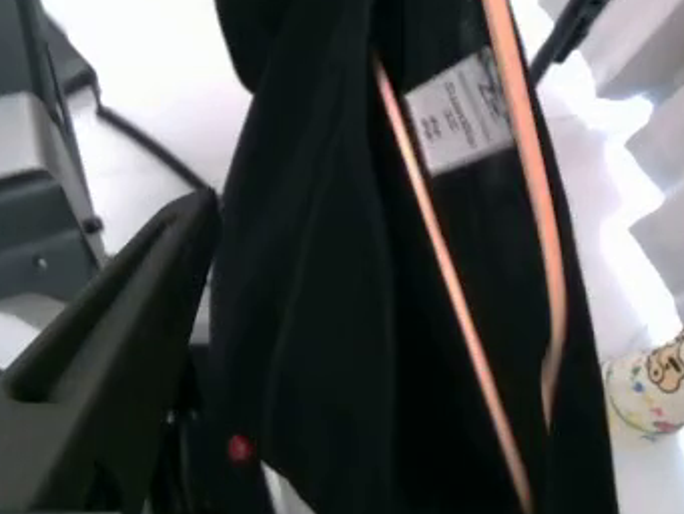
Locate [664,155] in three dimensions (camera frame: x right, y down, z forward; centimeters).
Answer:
(66.5, -20.8, 126.3)

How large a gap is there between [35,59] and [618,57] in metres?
1.206

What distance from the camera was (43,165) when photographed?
385mm

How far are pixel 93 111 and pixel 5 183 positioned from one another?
0.927 m

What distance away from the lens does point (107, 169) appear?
3.966 ft

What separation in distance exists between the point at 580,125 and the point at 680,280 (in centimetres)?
38.0

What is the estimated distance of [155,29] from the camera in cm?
129.1

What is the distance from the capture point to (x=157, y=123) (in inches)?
48.52

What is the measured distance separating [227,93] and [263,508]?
2.506ft

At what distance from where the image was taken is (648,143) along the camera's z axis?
1.280 metres

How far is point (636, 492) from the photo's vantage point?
1.099 m

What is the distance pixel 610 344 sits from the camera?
3.852ft

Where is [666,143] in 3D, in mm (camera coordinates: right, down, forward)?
(664, -231, 1252)

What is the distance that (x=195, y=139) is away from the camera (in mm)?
1229

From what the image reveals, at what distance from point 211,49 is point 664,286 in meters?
1.001

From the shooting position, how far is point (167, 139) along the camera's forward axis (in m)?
1.225

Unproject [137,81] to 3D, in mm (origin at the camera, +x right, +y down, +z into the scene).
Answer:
(-380, -332, 1255)
